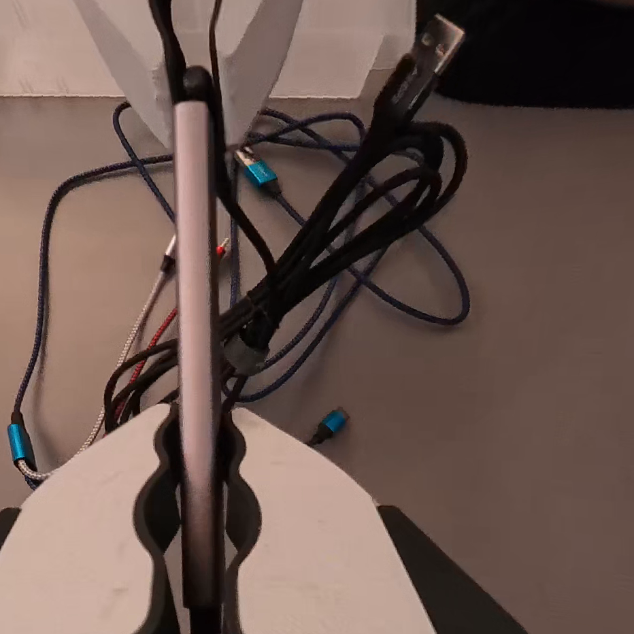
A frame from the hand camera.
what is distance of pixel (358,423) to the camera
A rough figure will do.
about 31 centimeters
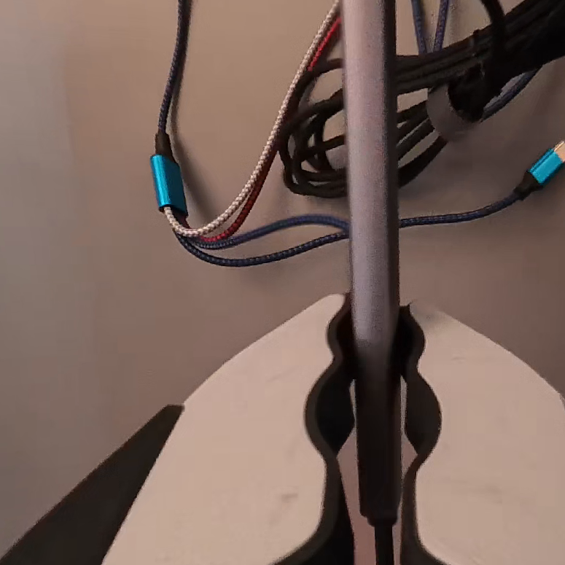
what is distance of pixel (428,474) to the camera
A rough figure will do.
about 8 centimeters
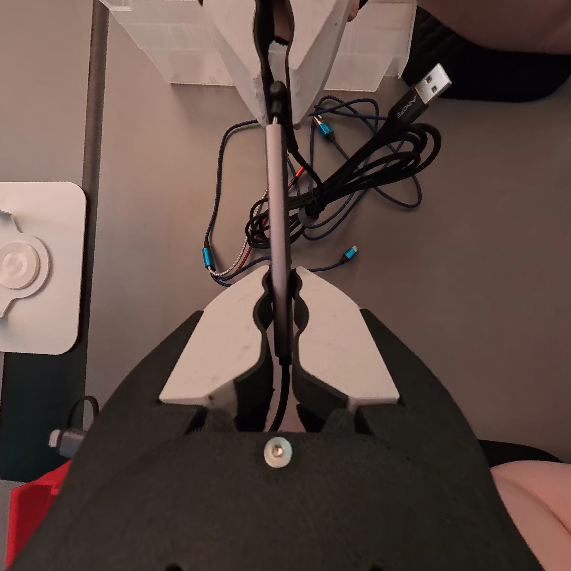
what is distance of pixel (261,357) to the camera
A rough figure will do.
about 7 centimeters
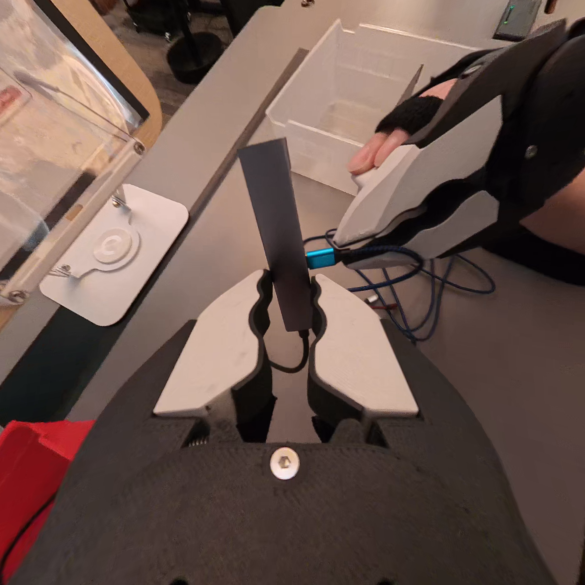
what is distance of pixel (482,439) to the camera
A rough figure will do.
about 6 centimeters
